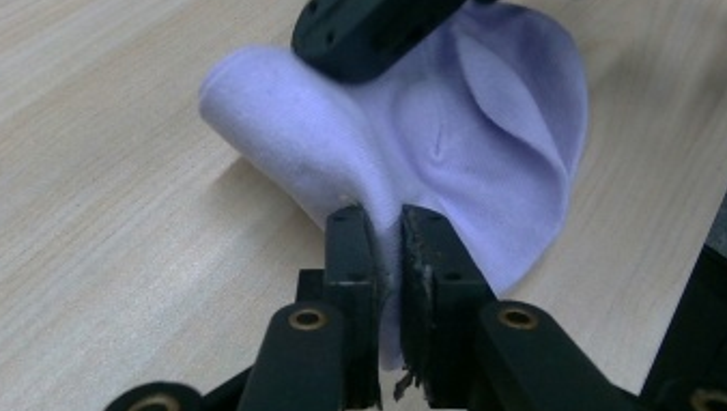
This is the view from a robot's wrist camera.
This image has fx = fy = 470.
Prompt: Compute the depth of pixel column 459, row 203 in camera coordinates. Tell me briefly.
Response: 0.121m.

Prompt: Between pixel column 579, row 97 and pixel column 325, row 115, what's closest to the camera? Tell me briefly.
Response: Going with pixel column 325, row 115.

Prompt: How long would a straight line from pixel column 579, row 97 to pixel column 198, row 177 be? Tell me briefly.
Response: Around 0.115m.

